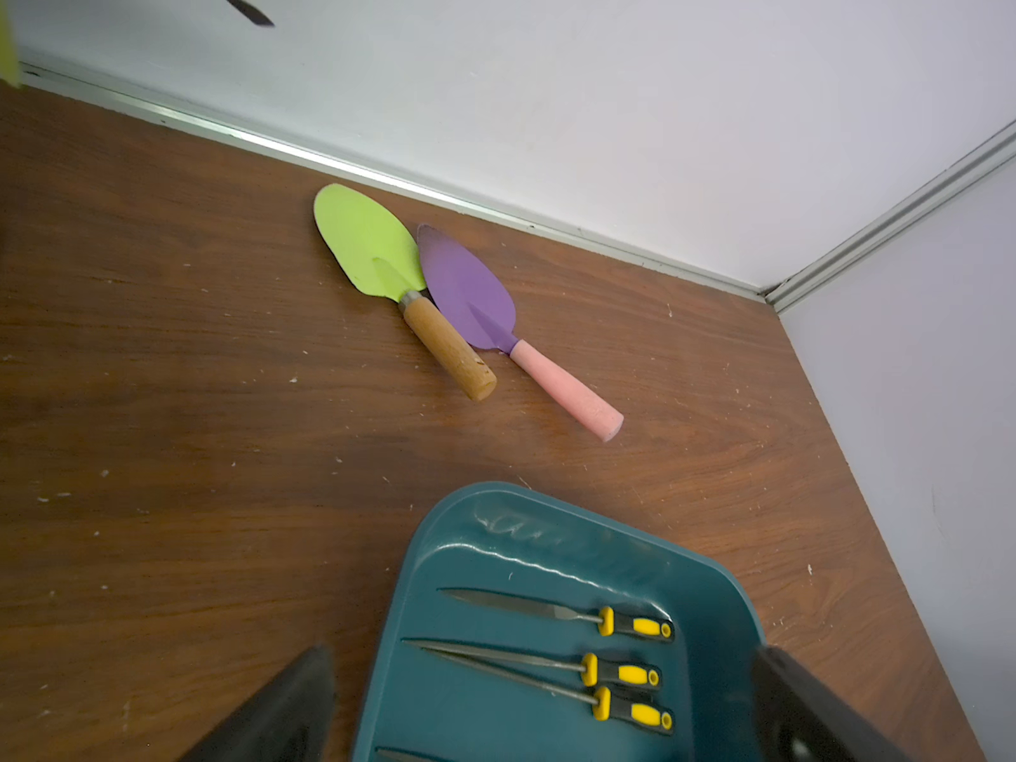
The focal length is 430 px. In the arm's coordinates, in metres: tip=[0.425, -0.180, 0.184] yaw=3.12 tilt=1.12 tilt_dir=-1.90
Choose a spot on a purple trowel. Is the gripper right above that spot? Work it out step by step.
Purple trowel: pixel (470, 294)
Spot straight below the gripper: (361, 682)
Error right in the image ≈ 0.029 m
Error up in the image ≈ 0.253 m
Image right, in the arm's axes = (cos(yaw), sin(yaw)) = (cos(3.12), sin(3.12)) = (-1.000, 0.022)
Image up, in the arm's axes = (-sin(yaw), cos(yaw)) = (-0.022, -1.000)
Move = error right × image right + error up × image up = 0.029 × (-1.000, 0.022) + 0.253 × (-0.022, -1.000) = (-0.035, -0.252) m
New position = tip + move = (0.425, -0.180) + (-0.035, -0.252) = (0.390, -0.432) m
Distance to move = √((-0.035)² + (-0.252)²) = 0.254 m
Lined up (within 0.02 m)? 0.254 ≥ 0.02, so no
